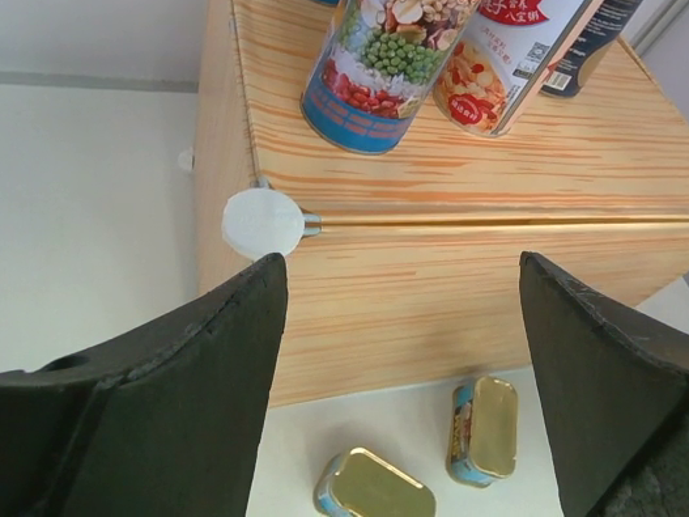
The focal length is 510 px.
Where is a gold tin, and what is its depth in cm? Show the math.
Pixel: (360, 484)
Edge pixels: (319, 482), (419, 482)
Apparent span = 419 - 319 = 100 px
True span ~ 8.7 cm
Distance = focal length * true span / apparent span = 510 * 8.7 / 100 = 44.4 cm
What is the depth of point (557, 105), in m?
0.413
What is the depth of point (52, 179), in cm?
54.0
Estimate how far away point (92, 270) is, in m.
0.501
